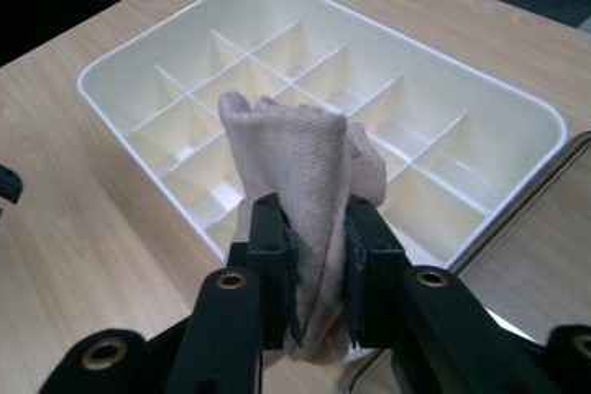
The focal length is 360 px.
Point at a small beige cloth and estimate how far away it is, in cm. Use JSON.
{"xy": [306, 158], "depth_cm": 8.7}
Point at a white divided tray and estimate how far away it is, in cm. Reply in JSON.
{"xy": [467, 135], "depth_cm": 26.4}
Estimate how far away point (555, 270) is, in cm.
23.6
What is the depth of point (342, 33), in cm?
29.8
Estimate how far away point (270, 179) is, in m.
0.10
